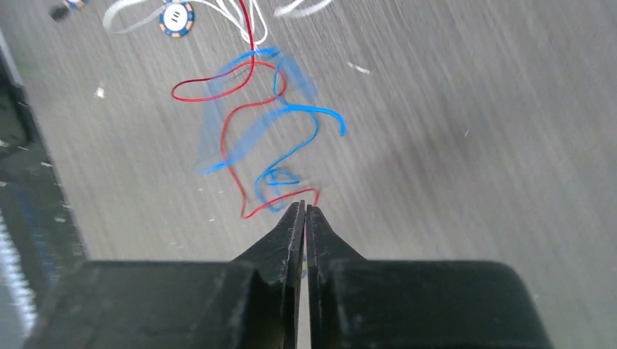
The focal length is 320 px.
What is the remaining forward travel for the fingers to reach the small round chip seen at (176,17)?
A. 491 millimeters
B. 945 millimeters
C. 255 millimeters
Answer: C
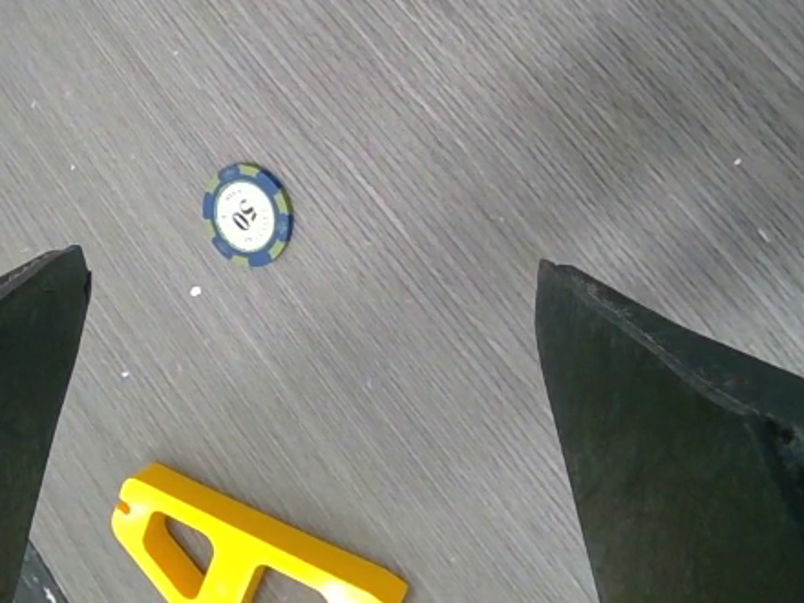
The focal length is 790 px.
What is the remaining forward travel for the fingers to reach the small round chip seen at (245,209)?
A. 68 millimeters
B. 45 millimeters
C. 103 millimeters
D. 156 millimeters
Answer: C
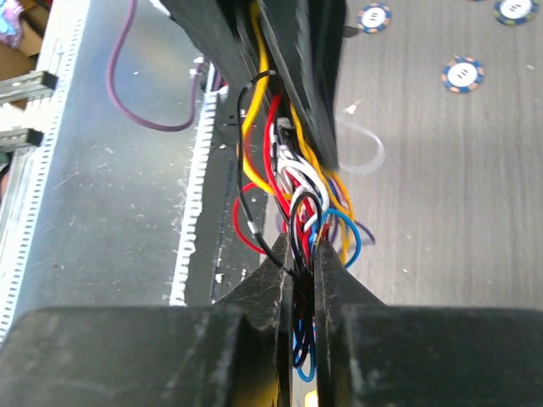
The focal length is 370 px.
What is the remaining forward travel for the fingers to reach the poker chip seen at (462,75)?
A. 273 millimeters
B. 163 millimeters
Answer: A
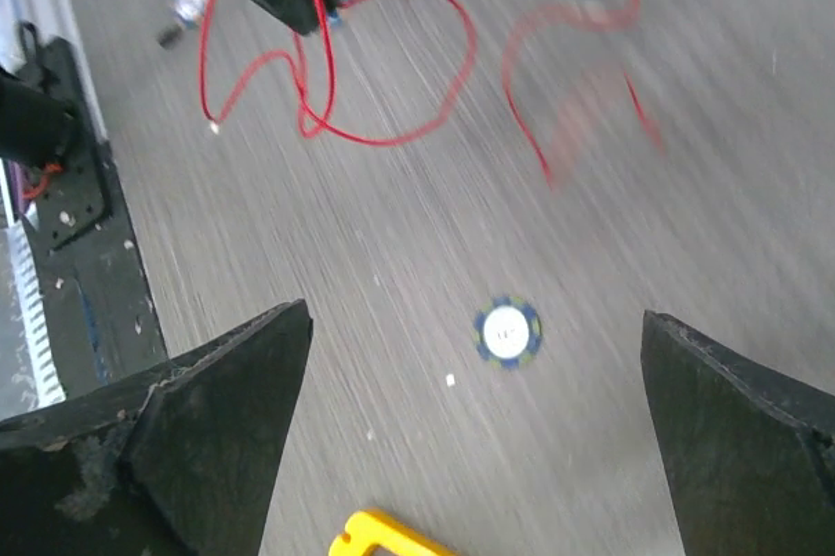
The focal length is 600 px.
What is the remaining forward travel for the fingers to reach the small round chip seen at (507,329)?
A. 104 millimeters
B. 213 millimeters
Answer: A
